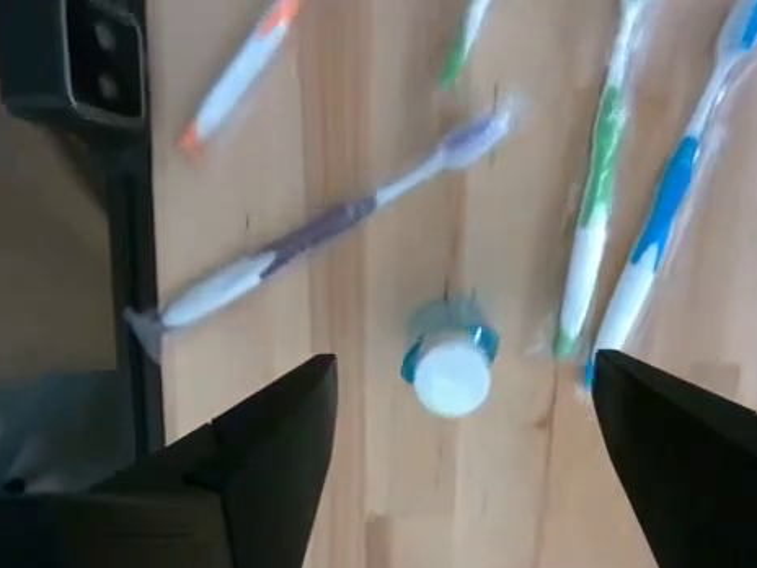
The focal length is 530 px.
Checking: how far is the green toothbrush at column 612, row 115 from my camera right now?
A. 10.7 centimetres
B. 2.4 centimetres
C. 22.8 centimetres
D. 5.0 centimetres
C.
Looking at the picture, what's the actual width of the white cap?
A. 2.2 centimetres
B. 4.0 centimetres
A.
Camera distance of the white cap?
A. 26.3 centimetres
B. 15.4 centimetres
B.
